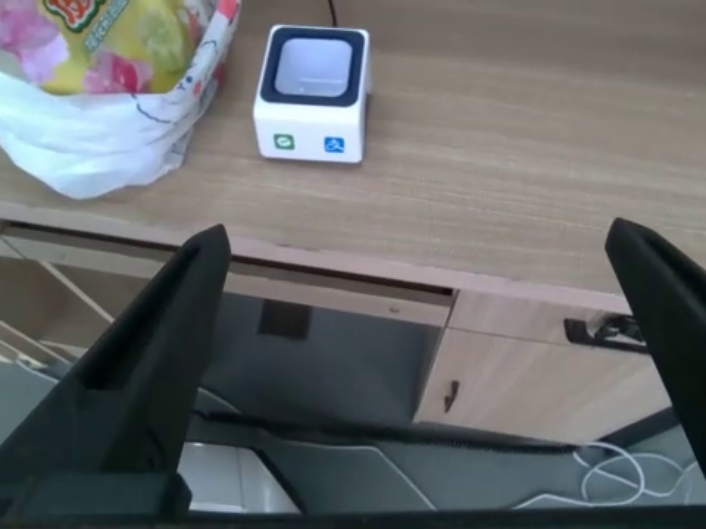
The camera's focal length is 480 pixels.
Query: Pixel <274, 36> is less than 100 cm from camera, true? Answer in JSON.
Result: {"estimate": true}
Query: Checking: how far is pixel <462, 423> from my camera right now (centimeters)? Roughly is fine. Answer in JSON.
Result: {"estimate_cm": 95}
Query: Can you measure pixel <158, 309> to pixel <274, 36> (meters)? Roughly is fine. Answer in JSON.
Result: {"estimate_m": 0.44}
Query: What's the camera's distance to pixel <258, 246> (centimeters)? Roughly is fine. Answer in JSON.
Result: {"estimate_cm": 44}
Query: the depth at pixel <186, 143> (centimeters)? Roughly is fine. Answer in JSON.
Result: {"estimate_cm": 48}
